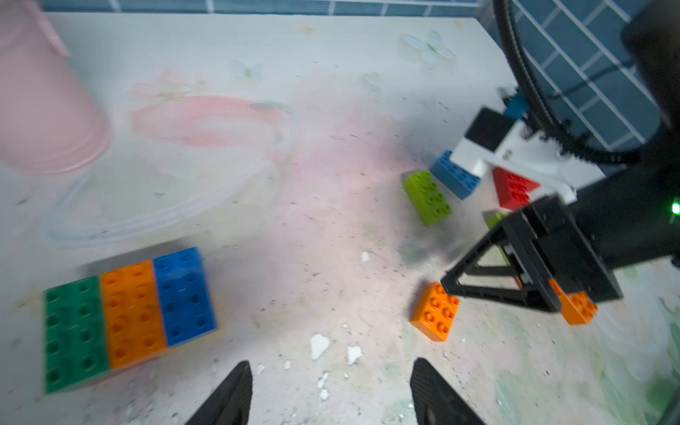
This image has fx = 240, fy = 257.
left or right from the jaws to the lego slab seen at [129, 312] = Left
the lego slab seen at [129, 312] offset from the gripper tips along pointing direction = 6.3 cm
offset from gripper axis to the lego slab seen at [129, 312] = Left: 14.3 cm, then down: 3.8 cm
